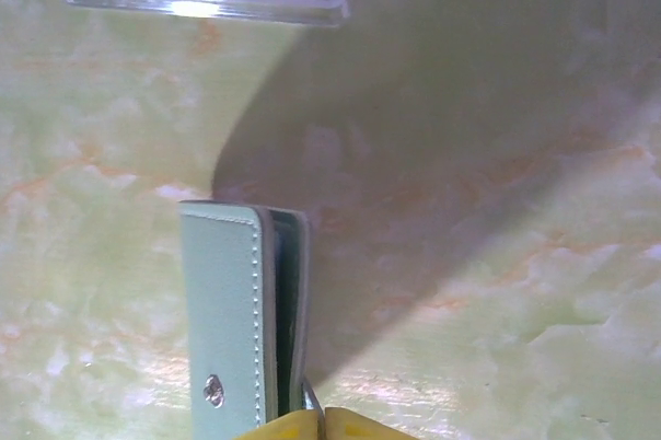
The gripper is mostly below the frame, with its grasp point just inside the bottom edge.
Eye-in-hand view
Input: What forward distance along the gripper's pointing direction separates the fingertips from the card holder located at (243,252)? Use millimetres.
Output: I'd say 22 mm.
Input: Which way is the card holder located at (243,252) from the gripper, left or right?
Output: For the card holder located at (243,252), it's left.
